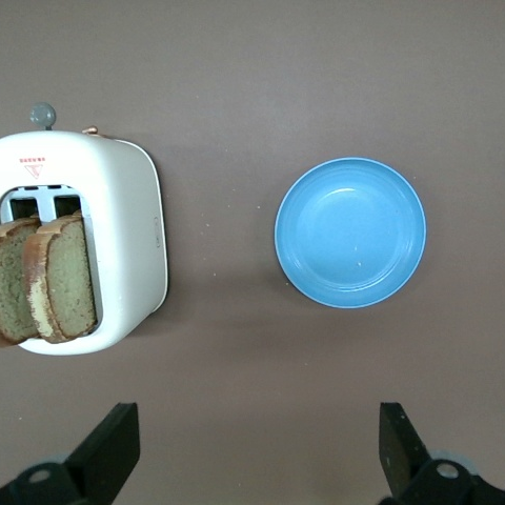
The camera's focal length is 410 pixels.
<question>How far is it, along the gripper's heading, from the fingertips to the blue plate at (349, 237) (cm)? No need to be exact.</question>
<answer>39 cm</answer>
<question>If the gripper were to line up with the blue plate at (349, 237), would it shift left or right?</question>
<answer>right</answer>
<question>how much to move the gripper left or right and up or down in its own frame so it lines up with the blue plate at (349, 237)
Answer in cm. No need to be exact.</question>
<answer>9 cm right / 5 cm up</answer>
